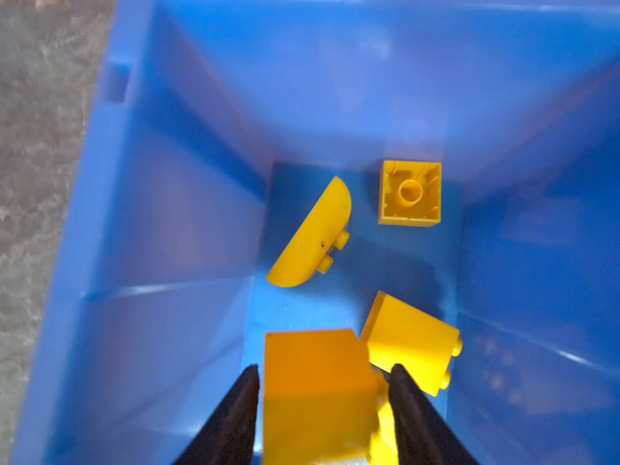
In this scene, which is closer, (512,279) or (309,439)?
(309,439)

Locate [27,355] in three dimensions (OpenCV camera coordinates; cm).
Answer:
(-19.7, 8.1, 19.5)

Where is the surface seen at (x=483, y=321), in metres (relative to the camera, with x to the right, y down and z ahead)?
(0.082, 0.039, 0.119)

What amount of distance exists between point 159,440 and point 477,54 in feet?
0.526

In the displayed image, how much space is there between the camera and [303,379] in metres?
0.084

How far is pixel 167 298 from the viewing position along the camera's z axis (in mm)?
96

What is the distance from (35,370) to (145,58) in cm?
7.9

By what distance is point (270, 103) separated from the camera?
0.367ft

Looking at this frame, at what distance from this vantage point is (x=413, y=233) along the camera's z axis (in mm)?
158

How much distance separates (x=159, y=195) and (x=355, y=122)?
0.268 ft

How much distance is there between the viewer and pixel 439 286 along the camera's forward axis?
0.153 metres

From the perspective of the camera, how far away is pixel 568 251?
0.252 ft

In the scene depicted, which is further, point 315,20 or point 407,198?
point 407,198

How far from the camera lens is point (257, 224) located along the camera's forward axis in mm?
165

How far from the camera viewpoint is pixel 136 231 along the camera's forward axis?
0.080 m

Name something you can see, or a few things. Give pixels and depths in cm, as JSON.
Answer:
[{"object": "end bin", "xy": [180, 202], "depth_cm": 9.6}, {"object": "yellow brick", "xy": [316, 402], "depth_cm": 7.9}]

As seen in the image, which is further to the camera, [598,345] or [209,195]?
[209,195]

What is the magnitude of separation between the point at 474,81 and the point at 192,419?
0.545 feet
